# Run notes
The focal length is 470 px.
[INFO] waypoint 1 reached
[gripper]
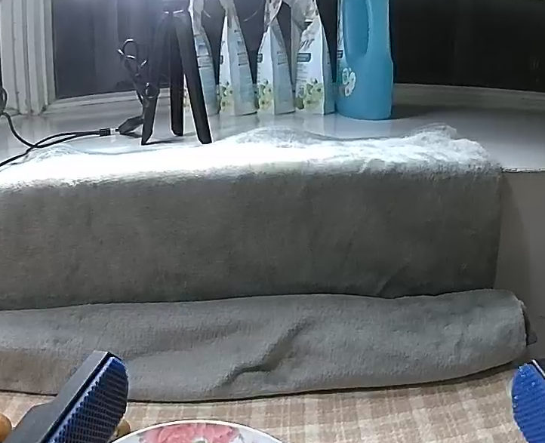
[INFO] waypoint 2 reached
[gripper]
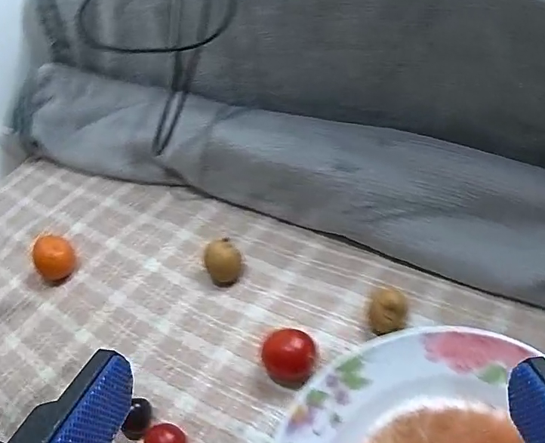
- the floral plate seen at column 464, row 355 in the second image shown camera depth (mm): 233
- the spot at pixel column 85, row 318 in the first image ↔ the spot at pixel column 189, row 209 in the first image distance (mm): 146
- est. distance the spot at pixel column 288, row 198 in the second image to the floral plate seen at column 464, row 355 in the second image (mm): 177
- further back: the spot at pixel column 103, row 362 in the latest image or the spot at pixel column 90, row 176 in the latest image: spot at pixel column 90, row 176 in the latest image
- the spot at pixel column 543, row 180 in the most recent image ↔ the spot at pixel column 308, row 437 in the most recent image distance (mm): 217
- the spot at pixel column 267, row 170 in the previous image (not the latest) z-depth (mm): 394
